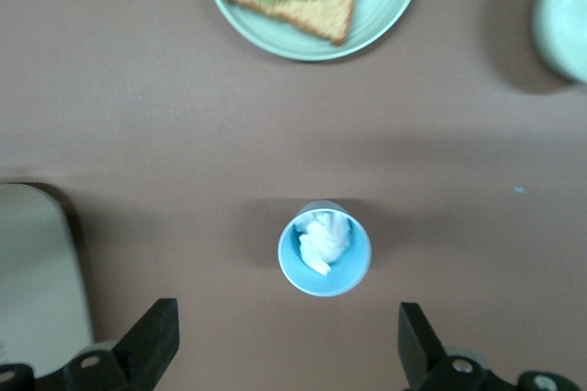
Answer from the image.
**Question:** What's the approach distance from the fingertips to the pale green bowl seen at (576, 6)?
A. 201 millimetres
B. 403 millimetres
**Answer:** A

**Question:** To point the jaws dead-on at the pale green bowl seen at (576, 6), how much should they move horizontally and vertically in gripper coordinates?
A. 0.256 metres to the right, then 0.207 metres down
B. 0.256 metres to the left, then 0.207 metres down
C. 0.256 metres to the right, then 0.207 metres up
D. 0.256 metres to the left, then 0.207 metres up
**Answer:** C

